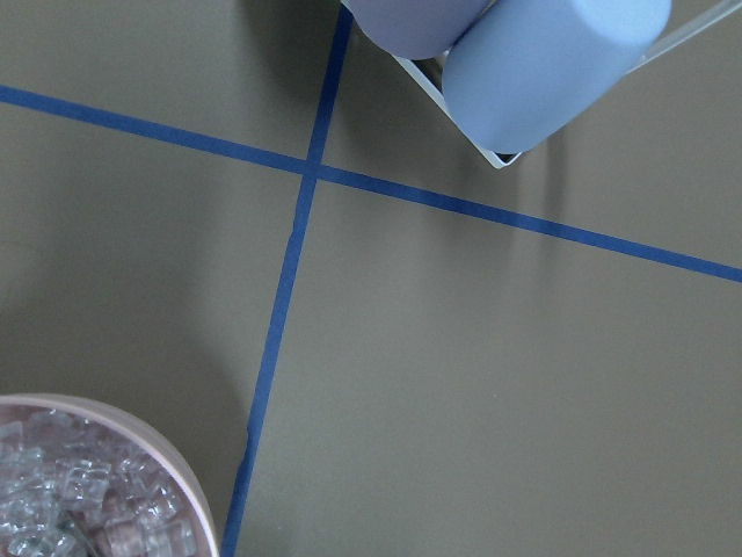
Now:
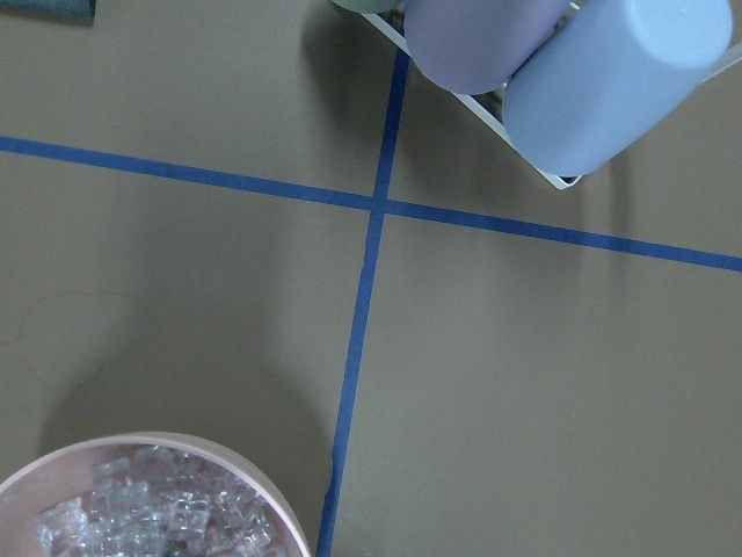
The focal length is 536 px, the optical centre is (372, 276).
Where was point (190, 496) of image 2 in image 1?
[89, 464]
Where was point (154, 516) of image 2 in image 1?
[47, 485]
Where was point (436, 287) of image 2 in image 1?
[366, 259]
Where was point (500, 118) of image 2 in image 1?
[439, 88]
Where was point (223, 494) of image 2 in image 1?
[125, 463]
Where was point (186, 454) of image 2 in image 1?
[86, 420]
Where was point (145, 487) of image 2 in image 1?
[38, 454]
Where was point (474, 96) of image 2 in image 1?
[415, 62]
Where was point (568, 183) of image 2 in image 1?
[505, 162]
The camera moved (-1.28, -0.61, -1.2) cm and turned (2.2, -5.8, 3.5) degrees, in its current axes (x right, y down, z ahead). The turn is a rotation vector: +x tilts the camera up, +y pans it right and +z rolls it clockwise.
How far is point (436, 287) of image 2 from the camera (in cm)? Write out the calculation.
Same point in image 1: (366, 259)
Lens distortion: small
With the camera's turn undone = (366, 259) rotated by (-2.2, 5.8, -3.5) degrees = (420, 278)
Shift in x = 420 - 436 = -16 px
Pixels from centre = 420 - 372 = 48 px
Depth = (focal length × move right - pixels from centre × move ahead) / shift = (536 × (-1.28) - 48 × (-1.2)) / (-16) = (-686.08 - (-57.6)) / (-16) = -628.48 / (-16) = 39.3 cm
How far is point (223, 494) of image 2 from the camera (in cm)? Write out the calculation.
Same point in image 1: (125, 463)
Lens distortion: small
With the camera's turn undone = (125, 463) rotated by (-2.2, 5.8, -3.5) degrees = (197, 491)
Shift in x = 197 - 223 = -26 px
Pixels from centre = 197 - 372 = -175 px
Depth = (focal length × move right - pixels from centre × move ahead) / shift = (536 × (-1.28) - (-175) × (-1.2)) / (-26) = (-686.08 - 210) / (-26) = -896.08 / (-26) = 34.5 cm
